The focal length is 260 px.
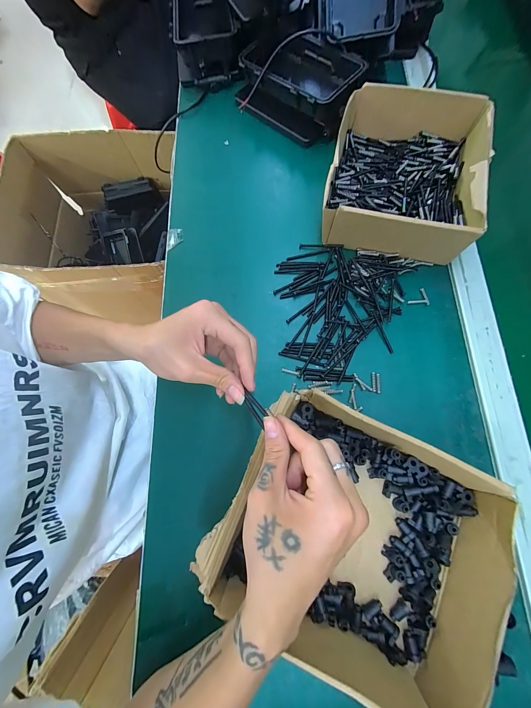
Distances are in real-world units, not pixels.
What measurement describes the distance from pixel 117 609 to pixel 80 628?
5.7 centimetres

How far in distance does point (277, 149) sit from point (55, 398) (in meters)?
0.473

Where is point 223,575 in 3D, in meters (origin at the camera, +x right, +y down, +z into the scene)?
(-0.041, 0.219, 0.259)

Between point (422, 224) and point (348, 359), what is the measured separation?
0.175 metres

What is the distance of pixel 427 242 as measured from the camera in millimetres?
325

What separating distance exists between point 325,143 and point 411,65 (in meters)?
0.229

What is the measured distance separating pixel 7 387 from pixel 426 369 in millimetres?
452

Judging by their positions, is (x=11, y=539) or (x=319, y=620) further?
(x=319, y=620)

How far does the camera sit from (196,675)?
18.3cm

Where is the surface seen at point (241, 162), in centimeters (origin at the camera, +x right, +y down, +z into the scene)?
(-3.9, -31.1, 42.3)

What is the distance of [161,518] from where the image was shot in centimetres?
30.8

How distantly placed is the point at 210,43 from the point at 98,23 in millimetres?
480

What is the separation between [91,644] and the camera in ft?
1.325

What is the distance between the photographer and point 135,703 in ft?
0.714

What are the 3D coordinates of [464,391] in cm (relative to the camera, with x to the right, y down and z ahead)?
(24.4, 4.6, 31.9)

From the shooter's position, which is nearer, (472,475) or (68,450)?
(472,475)

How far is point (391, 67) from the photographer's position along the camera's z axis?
0.456 meters

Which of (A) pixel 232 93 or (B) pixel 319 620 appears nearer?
(B) pixel 319 620

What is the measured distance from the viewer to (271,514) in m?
0.171

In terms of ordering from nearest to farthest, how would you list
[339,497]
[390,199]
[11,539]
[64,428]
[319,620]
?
1. [339,497]
2. [11,539]
3. [319,620]
4. [64,428]
5. [390,199]

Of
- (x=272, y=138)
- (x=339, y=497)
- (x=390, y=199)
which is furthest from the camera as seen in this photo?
(x=272, y=138)

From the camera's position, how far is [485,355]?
32.7 centimetres

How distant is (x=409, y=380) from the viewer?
33.1 centimetres
